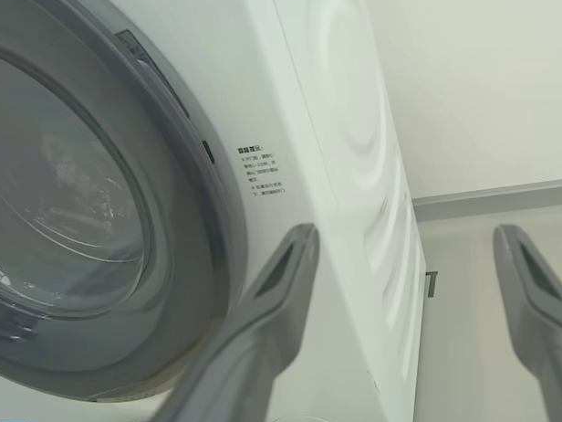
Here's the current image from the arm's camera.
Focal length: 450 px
(1) What's the camera depth reading for pixel [119, 358]?
A) 723 mm
B) 514 mm
Solution: B
(2) What's the camera depth reading for pixel [331, 347]?
A) 451 mm
B) 889 mm
C) 229 mm
Solution: A
(3) What's the camera depth reading for pixel [115, 346]?
A) 271 mm
B) 516 mm
C) 142 mm
Solution: B
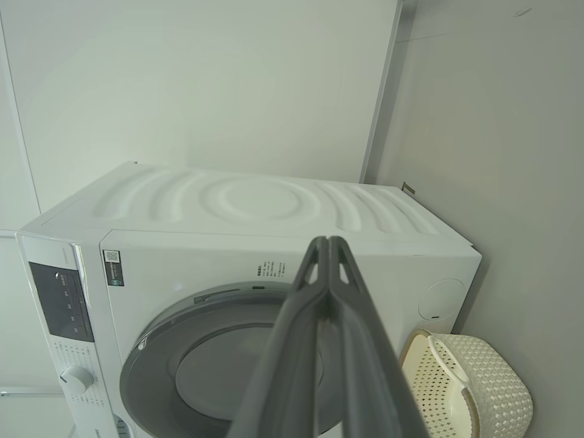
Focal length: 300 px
(4) What's the camera depth reading for pixel [239, 83]?
A) 1717 mm
B) 5195 mm
C) 987 mm
D) 2986 mm
Solution: C
(5) What's the camera depth reading for pixel [146, 318]?
A) 1037 mm
B) 527 mm
Solution: B
(6) What's the camera depth reading for pixel [522, 246]?
A) 936 mm
B) 479 mm
Solution: B
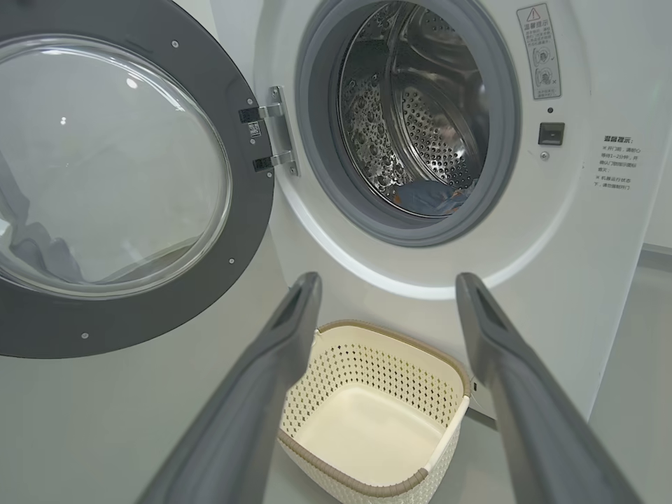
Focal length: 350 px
(7) What's the camera depth reading for pixel [288, 51]?
A) 301 mm
B) 474 mm
Solution: B
(8) What's the camera depth reading for pixel [117, 424]?
A) 429 mm
B) 188 mm
C) 647 mm
D) 284 mm
Solution: C
(9) What's the camera depth reading for pixel [202, 42]?
A) 283 mm
B) 426 mm
Solution: B
